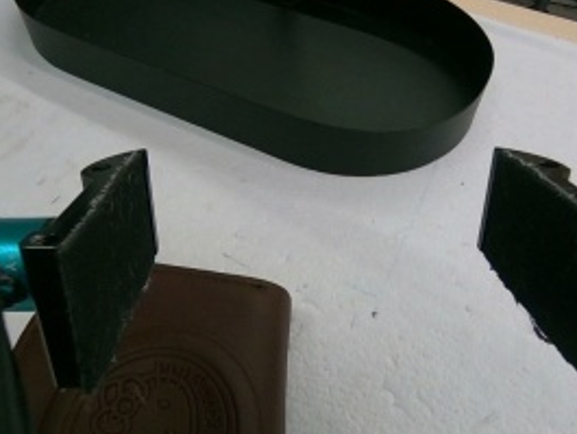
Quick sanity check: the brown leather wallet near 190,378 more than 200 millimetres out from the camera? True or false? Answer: False.
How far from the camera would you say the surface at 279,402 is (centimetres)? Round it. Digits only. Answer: 14
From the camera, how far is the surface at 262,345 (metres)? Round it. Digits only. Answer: 0.15
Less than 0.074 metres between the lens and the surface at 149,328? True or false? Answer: False.
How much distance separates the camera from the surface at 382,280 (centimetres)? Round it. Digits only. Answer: 20
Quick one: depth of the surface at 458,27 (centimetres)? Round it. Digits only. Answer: 28
